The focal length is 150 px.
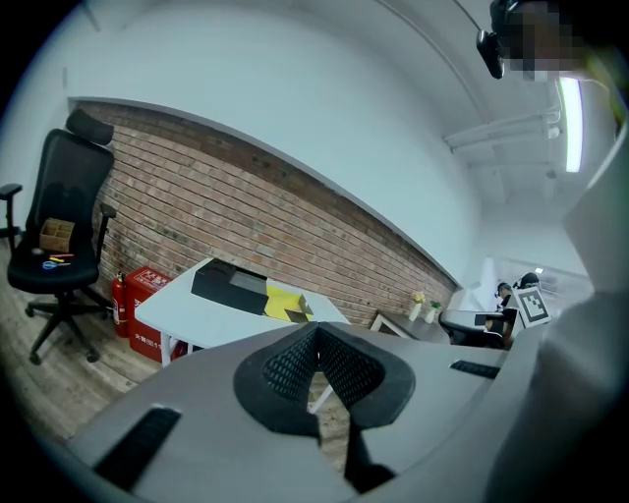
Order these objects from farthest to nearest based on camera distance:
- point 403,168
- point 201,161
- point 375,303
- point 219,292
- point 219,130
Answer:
point 375,303 → point 403,168 → point 201,161 → point 219,130 → point 219,292

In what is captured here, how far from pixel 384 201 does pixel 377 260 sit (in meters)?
0.480

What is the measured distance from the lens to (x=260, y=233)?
2.700ft

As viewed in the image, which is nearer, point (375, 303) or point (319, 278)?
point (319, 278)

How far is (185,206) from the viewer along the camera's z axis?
25.44 inches

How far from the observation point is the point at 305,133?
2.229 ft

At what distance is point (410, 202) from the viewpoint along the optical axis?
1030 millimetres

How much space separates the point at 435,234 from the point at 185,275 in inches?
73.70

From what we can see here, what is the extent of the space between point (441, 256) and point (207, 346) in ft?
6.433

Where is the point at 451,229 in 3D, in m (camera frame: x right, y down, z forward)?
(1.575, -0.244, 1.358)

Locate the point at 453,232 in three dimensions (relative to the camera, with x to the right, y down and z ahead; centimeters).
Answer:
(164.5, -21.6, 138.9)

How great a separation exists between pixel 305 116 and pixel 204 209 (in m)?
0.761

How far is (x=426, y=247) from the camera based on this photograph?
1.191m

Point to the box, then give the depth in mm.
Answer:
(229,286), 422 mm

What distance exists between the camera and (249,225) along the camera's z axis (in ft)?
2.604

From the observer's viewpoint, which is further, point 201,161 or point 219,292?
point 201,161

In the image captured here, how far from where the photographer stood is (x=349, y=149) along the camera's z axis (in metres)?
0.783

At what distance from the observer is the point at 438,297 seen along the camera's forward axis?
1.746 meters
